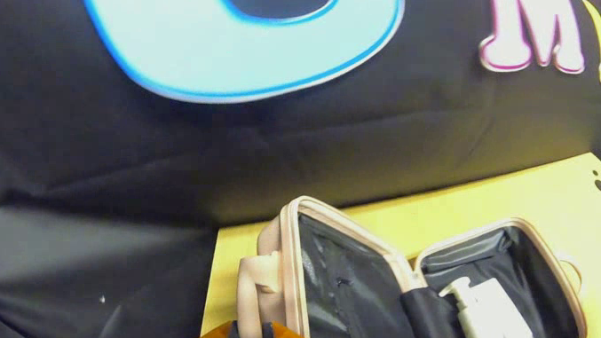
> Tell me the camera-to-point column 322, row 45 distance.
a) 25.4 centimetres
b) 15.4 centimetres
a
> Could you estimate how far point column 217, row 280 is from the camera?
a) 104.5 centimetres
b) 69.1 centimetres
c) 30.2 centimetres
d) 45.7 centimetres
d
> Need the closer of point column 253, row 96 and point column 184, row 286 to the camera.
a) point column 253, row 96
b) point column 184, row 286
a
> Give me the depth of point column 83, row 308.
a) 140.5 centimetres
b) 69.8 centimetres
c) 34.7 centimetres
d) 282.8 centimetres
c
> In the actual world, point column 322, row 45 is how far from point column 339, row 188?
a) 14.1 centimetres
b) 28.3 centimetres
b
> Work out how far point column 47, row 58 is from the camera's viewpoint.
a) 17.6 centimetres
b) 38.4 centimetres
a
